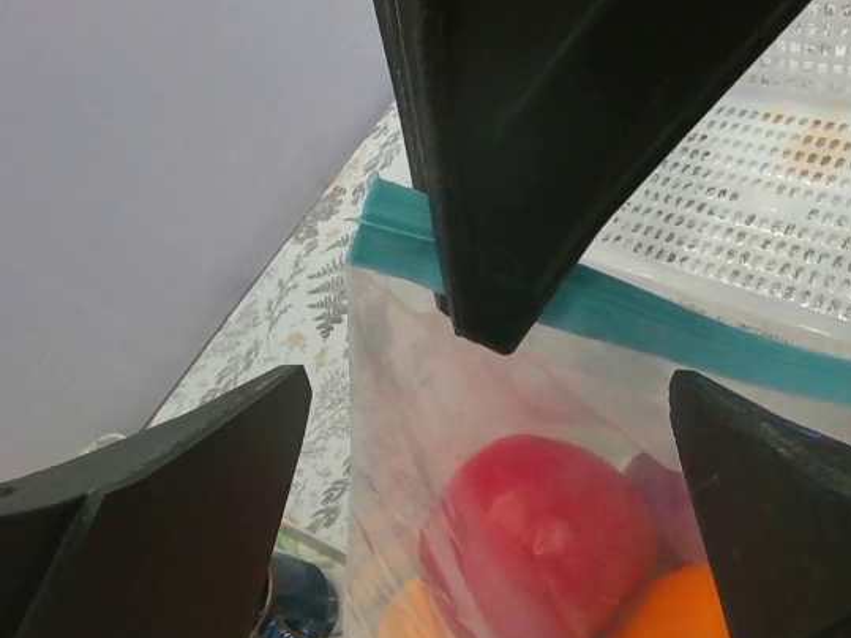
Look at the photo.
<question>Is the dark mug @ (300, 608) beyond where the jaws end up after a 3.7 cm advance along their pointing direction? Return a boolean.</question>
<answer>False</answer>
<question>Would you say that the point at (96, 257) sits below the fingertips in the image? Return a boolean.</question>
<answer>False.</answer>
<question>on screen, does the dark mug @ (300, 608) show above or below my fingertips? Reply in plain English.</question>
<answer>The dark mug @ (300, 608) appears below the fingertips in the picture.</answer>
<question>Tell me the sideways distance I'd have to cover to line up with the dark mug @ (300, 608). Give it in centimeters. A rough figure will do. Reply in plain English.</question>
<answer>That's 12 cm to the left.</answer>
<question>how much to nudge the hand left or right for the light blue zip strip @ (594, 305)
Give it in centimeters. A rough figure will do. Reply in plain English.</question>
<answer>Just about 2 cm to the right.</answer>
